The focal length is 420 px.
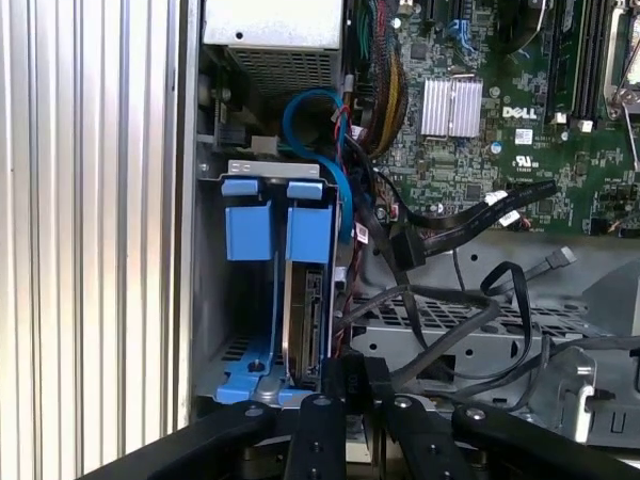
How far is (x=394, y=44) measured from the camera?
9.84 inches

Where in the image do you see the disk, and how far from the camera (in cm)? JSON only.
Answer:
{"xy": [305, 315], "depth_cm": 21.4}

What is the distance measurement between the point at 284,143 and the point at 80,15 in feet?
0.78

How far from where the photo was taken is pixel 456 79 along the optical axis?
12.62 inches

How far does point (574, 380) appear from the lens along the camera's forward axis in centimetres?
21.2

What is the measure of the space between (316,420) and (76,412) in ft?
1.25

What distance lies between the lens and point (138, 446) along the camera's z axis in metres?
0.39

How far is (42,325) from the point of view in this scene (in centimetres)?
37.7

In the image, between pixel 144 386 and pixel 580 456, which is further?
pixel 144 386

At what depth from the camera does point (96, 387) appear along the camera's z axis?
38.1cm

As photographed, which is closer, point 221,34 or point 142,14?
point 221,34

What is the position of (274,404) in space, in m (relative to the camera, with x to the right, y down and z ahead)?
(-0.023, 0.084, 0.214)

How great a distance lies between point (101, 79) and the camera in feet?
1.17

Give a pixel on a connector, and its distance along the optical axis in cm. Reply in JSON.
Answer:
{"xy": [406, 246], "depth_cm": 31.4}

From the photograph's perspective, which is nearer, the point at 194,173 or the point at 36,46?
the point at 194,173

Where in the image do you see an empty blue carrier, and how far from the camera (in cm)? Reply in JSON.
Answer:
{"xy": [246, 230], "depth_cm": 20.5}

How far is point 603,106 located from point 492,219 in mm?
120

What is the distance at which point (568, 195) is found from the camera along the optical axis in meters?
0.33

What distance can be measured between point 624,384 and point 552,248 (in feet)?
0.38

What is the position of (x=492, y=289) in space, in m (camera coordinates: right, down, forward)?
(0.136, 0.039, 0.332)
